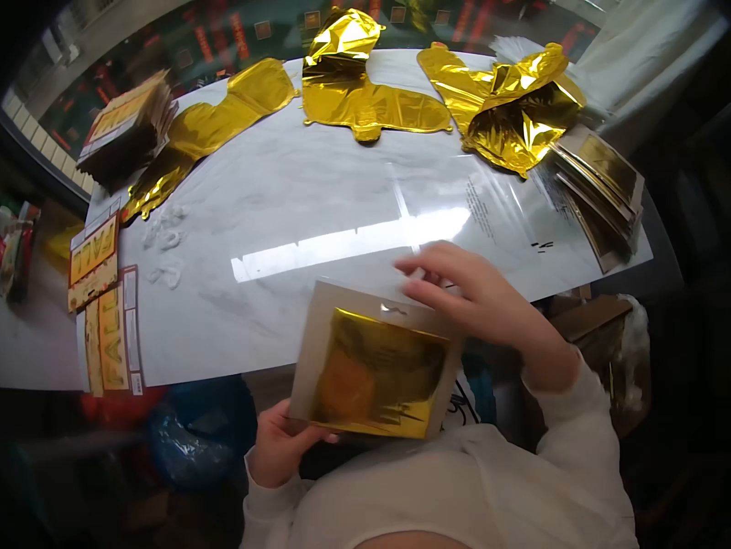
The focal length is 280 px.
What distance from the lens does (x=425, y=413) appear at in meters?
0.30

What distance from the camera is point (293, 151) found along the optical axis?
39.5 cm

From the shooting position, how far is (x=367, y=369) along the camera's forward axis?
0.981 ft

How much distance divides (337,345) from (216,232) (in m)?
0.24

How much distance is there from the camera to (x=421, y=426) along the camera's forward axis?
0.30 meters

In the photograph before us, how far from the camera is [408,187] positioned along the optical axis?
38.2cm

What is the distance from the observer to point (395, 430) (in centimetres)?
29.6

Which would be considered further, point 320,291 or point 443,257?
point 320,291

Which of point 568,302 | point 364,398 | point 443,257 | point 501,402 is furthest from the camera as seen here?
point 568,302

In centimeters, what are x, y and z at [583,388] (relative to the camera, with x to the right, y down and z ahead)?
(24.6, 12.7, 23.0)

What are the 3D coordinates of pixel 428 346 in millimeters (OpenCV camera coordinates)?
(73, 82, 313)

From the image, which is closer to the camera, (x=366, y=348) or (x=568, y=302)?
(x=366, y=348)

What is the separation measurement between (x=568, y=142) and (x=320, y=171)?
1.549 ft

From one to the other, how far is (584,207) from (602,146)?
17.5 centimetres

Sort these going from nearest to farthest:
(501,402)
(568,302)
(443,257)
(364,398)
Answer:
(443,257)
(364,398)
(501,402)
(568,302)

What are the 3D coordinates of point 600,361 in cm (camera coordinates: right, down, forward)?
(78.1, 28.0, 66.2)

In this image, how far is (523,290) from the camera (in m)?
0.35

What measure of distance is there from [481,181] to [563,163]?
18.8cm

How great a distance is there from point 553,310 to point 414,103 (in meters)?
0.93

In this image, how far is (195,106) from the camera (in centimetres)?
43.1

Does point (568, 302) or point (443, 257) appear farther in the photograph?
point (568, 302)

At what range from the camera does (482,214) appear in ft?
1.23

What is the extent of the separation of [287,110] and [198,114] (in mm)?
198
